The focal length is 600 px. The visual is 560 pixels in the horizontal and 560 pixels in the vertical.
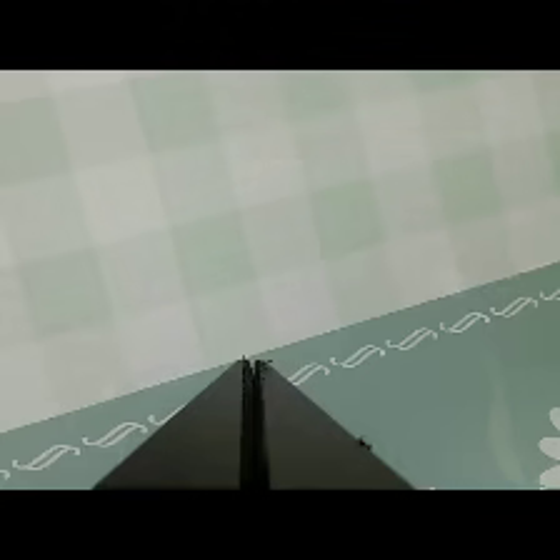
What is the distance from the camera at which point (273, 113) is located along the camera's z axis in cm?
32.7

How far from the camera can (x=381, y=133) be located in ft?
1.12

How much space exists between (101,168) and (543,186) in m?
0.26

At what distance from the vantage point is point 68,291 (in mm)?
305

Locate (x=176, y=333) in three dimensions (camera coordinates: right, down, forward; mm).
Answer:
(-45, 23, 318)

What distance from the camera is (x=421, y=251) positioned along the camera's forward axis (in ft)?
1.15

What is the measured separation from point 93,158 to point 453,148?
0.20m

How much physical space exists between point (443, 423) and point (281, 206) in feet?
0.53

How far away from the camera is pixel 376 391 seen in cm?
34.6

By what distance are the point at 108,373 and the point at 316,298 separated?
11.9cm

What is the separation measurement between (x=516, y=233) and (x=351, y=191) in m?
0.11

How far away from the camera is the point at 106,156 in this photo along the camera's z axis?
30.7 centimetres

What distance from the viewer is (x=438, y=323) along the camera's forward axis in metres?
0.35

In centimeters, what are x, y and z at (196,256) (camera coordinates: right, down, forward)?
(-3.4, -1.8, 32.0)

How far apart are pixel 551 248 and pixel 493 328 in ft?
0.20

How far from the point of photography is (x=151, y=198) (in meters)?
0.31

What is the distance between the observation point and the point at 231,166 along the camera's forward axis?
0.32m

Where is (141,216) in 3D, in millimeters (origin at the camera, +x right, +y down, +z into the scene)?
(-62, -38, 312)
